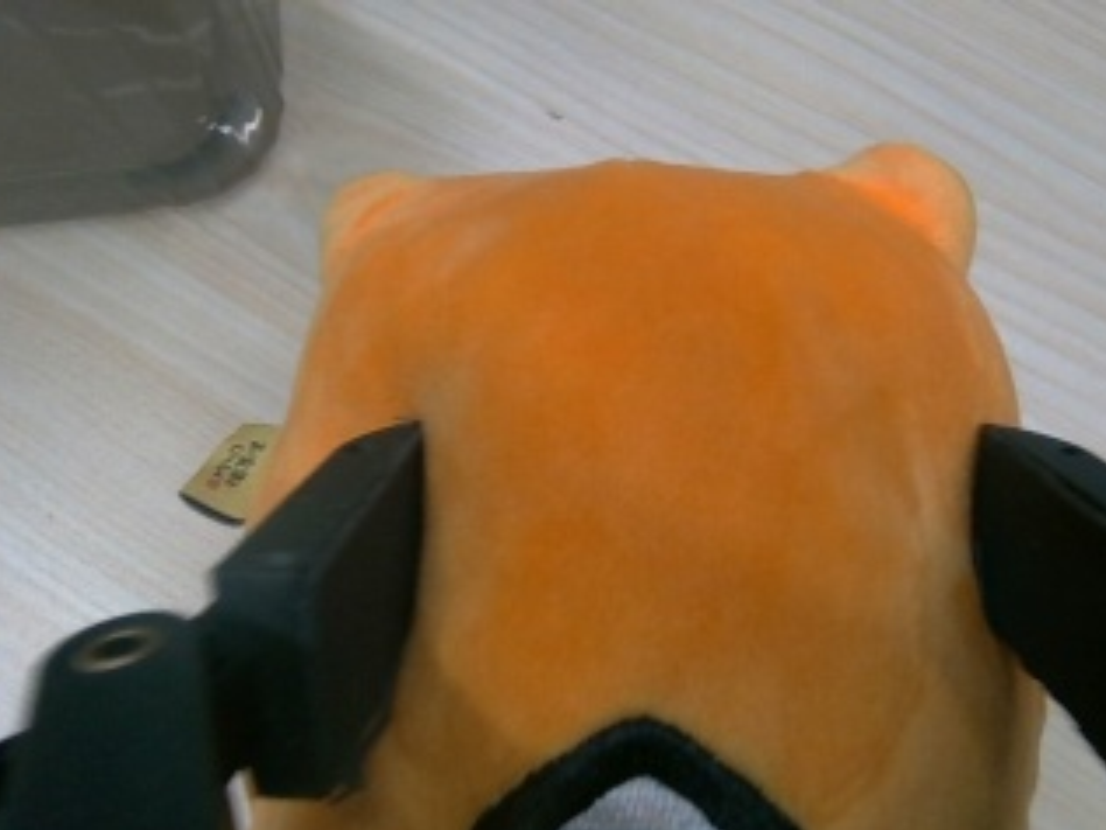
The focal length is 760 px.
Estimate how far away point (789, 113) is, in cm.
21.7
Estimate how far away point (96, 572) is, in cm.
16.5
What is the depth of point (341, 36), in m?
0.210
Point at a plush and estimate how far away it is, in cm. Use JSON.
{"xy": [680, 344], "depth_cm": 9.2}
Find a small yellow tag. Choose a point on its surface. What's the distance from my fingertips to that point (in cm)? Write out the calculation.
Where the fingertips would meet: pixel (695, 478), depth ≈ 11.2 cm
Small yellow tag: pixel (222, 485), depth ≈ 16.8 cm
Forward = object depth − fingertip depth = 16.8 − 11.2 = 5.6 cm
Right of the fingertips ≈ -10.1 cm
Down from the fingertips ≈ 0.6 cm
Straight-line distance = √(forward² + right² + down²) = √(5.6² + (-10.1)² + 0.6²) = 11.6 cm
